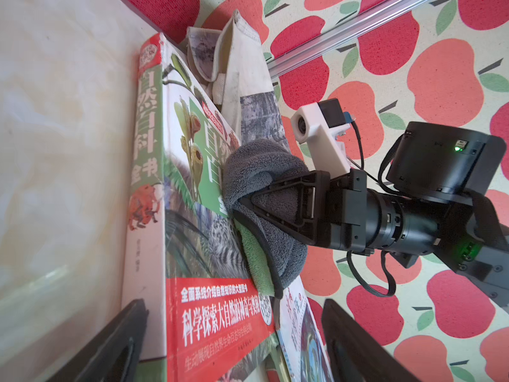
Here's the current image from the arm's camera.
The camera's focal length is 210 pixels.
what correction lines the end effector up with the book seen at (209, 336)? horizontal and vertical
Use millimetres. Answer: 14 mm left and 32 mm down.
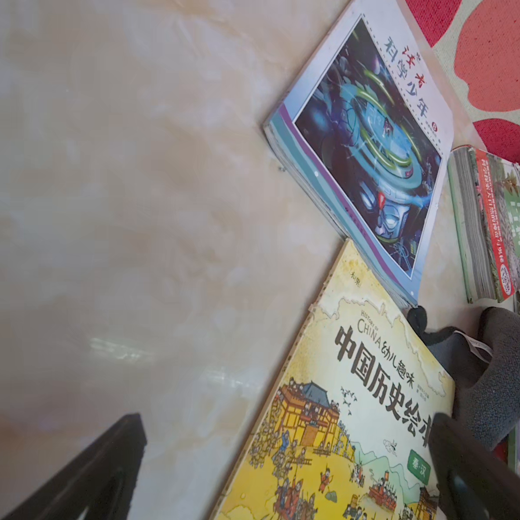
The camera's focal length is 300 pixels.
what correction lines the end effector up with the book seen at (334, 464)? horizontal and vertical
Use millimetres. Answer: 30 mm right and 106 mm down.
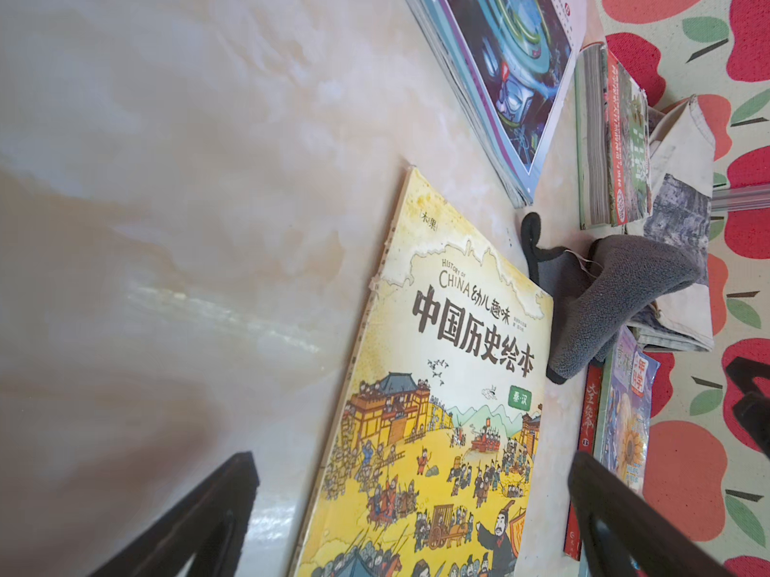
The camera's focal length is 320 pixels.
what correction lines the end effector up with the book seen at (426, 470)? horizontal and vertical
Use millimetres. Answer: 7 mm right and 73 mm down.
